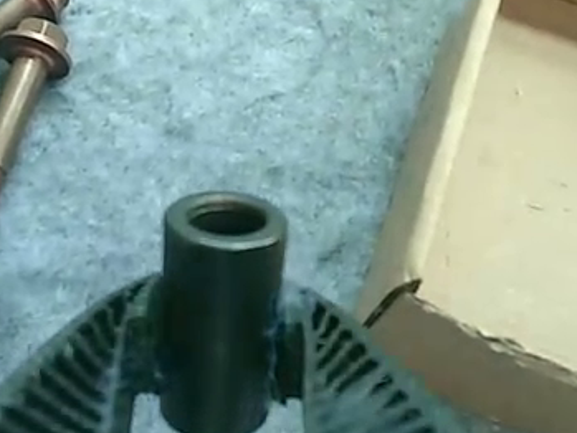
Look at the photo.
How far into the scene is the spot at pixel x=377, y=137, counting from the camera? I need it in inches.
8.7 in, roughly.
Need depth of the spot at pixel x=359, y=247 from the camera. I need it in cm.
Its depth is about 20.4 cm.
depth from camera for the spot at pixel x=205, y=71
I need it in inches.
That's 8.7 in.
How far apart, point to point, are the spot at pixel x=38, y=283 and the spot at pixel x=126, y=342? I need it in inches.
3.3 in or so.
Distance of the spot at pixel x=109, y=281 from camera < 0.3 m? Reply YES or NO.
YES.
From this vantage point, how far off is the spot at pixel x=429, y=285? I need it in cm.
Around 20.0 cm.
